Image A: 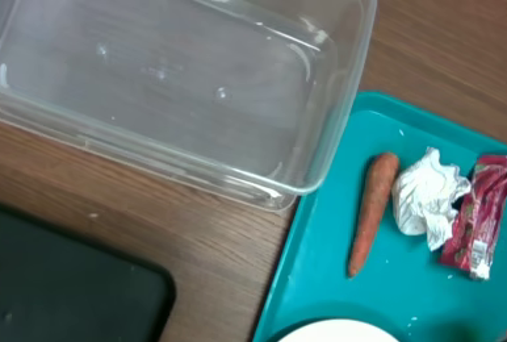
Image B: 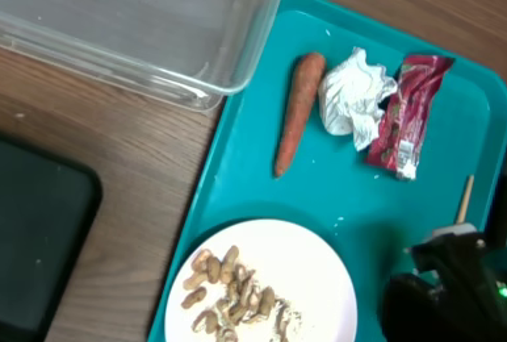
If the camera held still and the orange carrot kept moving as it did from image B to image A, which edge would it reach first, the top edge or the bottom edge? the bottom edge
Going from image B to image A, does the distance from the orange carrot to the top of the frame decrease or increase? increase
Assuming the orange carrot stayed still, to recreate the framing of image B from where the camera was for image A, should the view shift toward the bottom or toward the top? toward the bottom
